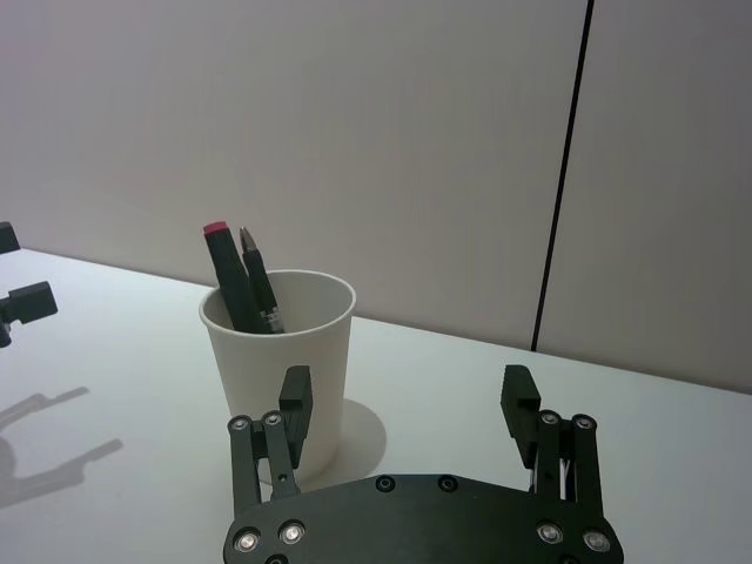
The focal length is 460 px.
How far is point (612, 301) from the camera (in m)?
0.391
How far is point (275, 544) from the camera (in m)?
0.103
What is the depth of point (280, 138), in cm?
44.7
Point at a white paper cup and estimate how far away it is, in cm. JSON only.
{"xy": [317, 300], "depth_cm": 30.2}
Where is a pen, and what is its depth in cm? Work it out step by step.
Location: (236, 288)
Edge pixels: (219, 285), (246, 275)
Size in pixels = √((246 - 219)² + (285 - 275)²) = 29 px
True size ≈ 1.6 cm
Depth = focal length · true size / size in pixels = 460 · 1.6 / 29 = 25.4 cm
